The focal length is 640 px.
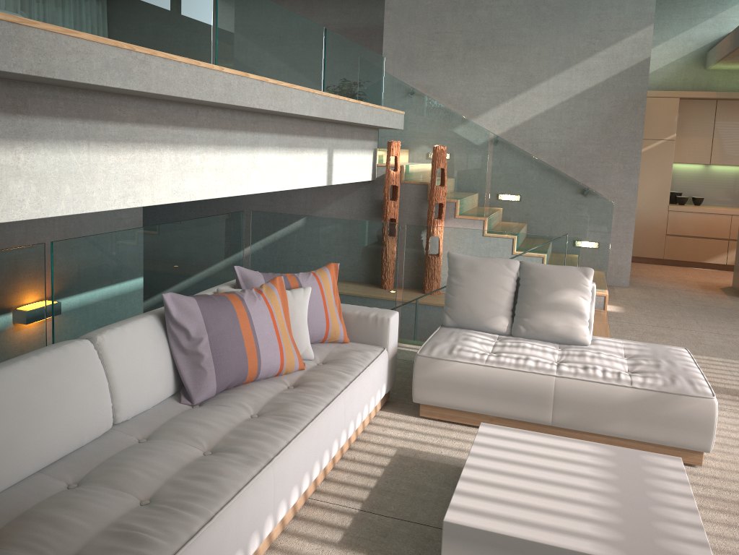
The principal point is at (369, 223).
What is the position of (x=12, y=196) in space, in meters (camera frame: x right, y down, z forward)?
(-1.47, -0.11, 2.62)

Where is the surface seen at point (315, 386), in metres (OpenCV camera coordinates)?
(-0.26, 0.79, 3.10)

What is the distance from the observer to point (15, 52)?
7.34 ft

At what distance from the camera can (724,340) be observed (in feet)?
18.7

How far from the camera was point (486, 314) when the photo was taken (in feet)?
13.7

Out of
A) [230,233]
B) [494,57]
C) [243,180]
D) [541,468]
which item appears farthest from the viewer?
[494,57]

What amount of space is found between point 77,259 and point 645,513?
314 centimetres

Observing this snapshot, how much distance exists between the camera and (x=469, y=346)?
3.86 metres

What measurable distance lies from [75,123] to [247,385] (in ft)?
4.77

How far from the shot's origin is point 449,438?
3.51m

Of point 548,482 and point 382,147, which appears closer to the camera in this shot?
point 548,482

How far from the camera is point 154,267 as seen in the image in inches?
172

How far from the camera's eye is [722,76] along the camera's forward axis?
962cm

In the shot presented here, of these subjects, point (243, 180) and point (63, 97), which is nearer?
point (63, 97)

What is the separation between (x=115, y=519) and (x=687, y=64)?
10.2m

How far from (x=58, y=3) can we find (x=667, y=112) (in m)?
8.79

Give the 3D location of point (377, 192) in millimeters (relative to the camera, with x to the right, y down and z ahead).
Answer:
(86, -356, 7253)

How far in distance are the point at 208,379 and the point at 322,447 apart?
1.98ft

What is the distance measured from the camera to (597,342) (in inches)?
160

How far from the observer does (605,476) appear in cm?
267

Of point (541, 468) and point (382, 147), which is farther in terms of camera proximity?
point (382, 147)

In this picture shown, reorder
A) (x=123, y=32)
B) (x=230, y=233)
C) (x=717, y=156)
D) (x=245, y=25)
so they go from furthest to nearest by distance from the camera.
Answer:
(x=717, y=156), (x=230, y=233), (x=245, y=25), (x=123, y=32)

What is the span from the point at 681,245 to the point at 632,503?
25.9 feet
